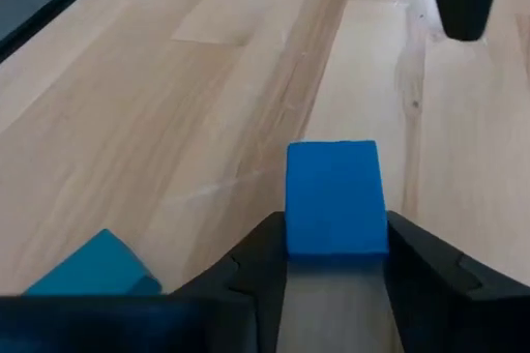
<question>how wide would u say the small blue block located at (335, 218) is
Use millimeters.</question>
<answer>28 mm</answer>
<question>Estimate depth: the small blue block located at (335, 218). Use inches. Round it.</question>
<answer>4 in</answer>
